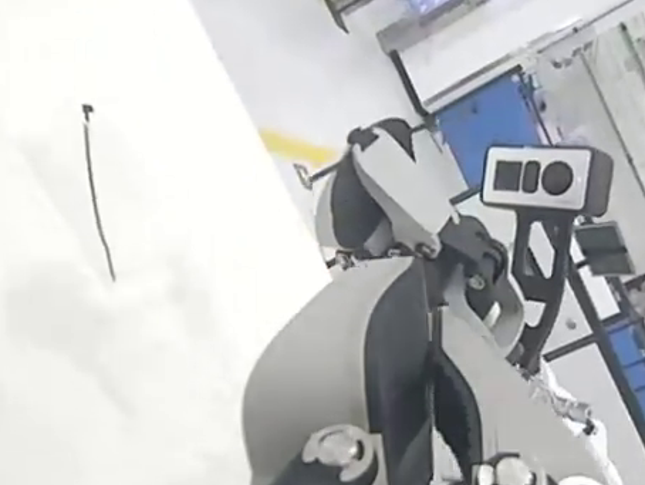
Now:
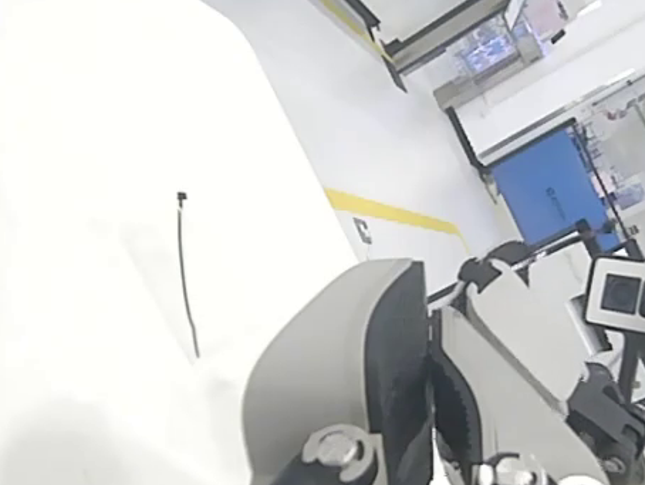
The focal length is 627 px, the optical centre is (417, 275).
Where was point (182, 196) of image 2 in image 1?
[88, 109]
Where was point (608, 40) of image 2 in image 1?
out of view
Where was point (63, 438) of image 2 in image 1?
out of view
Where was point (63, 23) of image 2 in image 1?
out of view
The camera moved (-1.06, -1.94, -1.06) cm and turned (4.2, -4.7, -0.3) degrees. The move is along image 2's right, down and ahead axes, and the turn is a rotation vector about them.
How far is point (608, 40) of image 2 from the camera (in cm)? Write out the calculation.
Match in image 1: out of view, so can't triangulate
Estimated depth: about 296.4 cm
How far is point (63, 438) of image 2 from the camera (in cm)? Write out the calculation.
Match in image 1: out of view, so can't triangulate
Estimated depth: about 28.5 cm
